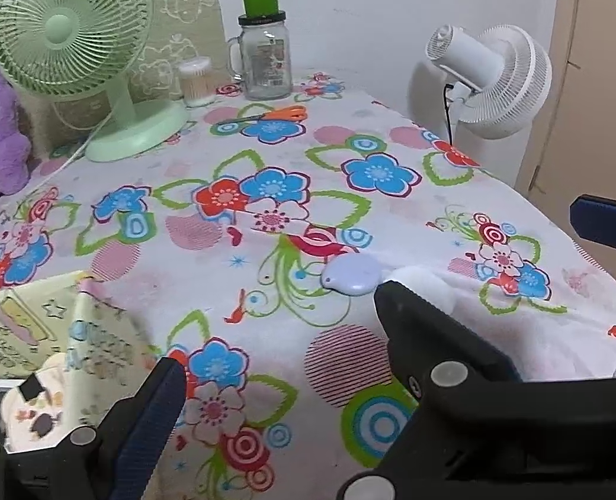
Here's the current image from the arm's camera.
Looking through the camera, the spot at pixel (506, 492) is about 3.6 cm away.
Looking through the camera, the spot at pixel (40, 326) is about 17.2 cm away.
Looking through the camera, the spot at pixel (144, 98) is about 56.6 cm away.
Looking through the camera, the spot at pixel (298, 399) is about 21.2 cm away.
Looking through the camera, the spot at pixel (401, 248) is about 29.7 cm away.
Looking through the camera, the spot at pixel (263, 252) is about 30.3 cm away.
